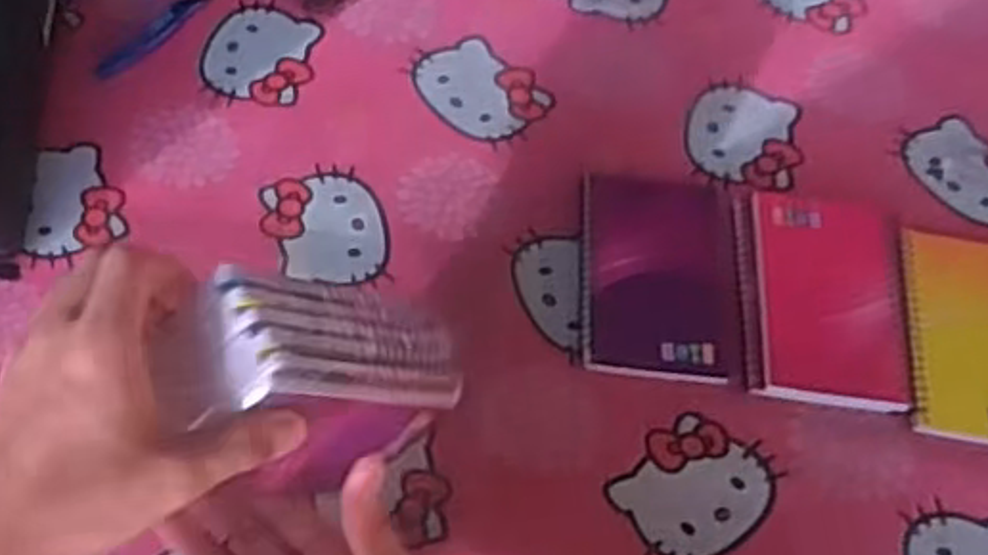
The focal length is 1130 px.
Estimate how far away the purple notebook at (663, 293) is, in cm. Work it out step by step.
Opposite edges: (664, 179), (664, 380)
True span ≈ 11.9 cm
Apparent span = 380 − 179 = 201 px
Depth = focal length × true span ÷ apparent span = 1130 × 11.9 ÷ 201 = 66.9 cm
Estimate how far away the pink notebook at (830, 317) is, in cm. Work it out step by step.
Opposite edges: (828, 200), (828, 405)
True span ≈ 12.0 cm
Apparent span = 405 − 200 = 205 px
Depth = focal length × true span ÷ apparent span = 1130 × 12.0 ÷ 205 = 66.1 cm
